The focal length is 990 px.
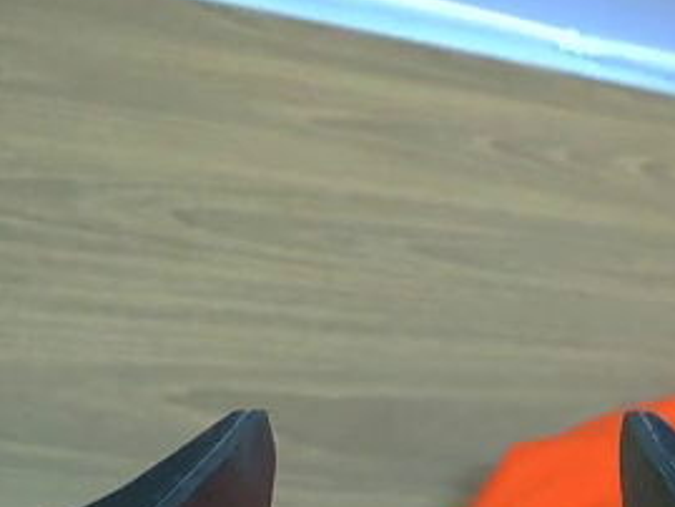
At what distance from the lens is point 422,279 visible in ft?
1.590

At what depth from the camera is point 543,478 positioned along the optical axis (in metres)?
0.400

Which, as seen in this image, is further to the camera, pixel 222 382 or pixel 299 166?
pixel 299 166

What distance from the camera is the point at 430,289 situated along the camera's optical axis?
482 millimetres

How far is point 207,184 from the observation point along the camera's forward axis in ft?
1.608

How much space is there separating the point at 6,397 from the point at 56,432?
0.081ft

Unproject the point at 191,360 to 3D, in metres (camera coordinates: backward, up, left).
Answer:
(-0.439, -0.047, 0.062)

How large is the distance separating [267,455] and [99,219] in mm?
339

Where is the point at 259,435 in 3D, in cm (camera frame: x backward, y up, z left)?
(-14.1, -2.6, 1.1)

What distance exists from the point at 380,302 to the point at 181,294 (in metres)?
0.091

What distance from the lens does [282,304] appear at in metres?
0.462

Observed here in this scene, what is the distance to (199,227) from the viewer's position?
47.6cm

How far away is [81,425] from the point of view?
16.37 inches

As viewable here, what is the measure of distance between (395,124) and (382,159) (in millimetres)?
26

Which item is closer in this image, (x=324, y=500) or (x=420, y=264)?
(x=324, y=500)

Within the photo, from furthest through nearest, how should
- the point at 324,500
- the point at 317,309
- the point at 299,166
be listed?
the point at 299,166 → the point at 317,309 → the point at 324,500

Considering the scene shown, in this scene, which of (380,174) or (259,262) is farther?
(380,174)

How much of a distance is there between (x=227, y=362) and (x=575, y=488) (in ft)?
0.529

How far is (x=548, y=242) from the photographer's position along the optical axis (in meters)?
0.512

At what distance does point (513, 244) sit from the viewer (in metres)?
0.507

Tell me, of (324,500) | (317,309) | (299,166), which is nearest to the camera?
(324,500)

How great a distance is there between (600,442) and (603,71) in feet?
0.885

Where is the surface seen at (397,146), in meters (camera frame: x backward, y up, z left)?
(-0.525, 0.056, -0.033)
